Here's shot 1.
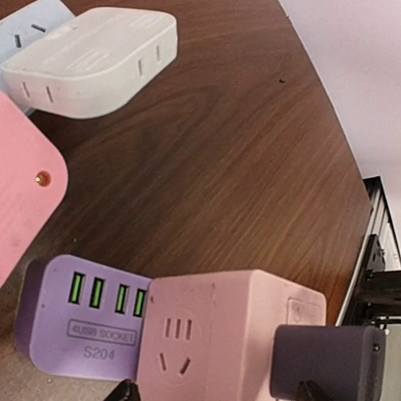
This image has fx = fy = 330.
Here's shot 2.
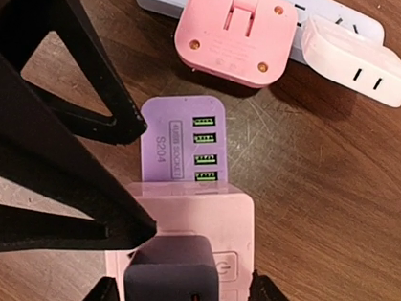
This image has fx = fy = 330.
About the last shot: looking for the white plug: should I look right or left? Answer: right
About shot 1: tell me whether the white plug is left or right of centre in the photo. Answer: left
